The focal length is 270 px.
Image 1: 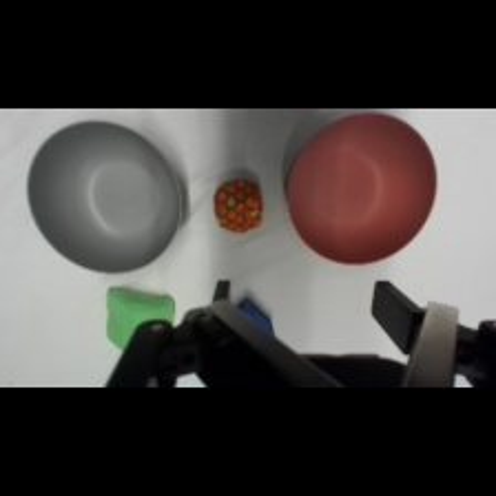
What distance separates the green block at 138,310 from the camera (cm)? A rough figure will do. 36 cm
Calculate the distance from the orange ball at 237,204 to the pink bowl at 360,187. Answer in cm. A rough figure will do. 17 cm
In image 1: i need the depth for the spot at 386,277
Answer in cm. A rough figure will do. 40 cm
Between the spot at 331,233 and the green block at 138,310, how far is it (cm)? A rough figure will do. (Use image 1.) 28 cm
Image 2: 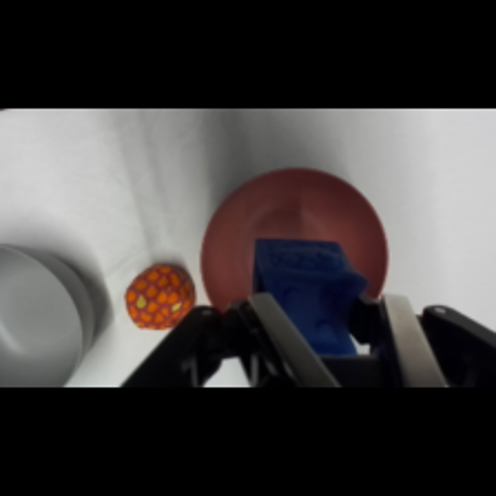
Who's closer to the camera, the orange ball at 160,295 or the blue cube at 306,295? the blue cube
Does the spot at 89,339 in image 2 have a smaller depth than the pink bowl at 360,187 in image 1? yes
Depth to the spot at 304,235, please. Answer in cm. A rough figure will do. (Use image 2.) 30 cm
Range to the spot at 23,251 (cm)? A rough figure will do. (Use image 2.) 25 cm
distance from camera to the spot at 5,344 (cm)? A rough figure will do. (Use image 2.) 31 cm
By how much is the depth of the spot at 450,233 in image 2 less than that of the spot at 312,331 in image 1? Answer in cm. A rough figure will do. 12 cm
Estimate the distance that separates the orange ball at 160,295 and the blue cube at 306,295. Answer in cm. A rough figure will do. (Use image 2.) 17 cm
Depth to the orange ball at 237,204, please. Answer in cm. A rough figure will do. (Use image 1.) 32 cm
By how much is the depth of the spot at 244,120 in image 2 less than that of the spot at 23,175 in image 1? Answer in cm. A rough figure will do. 7 cm
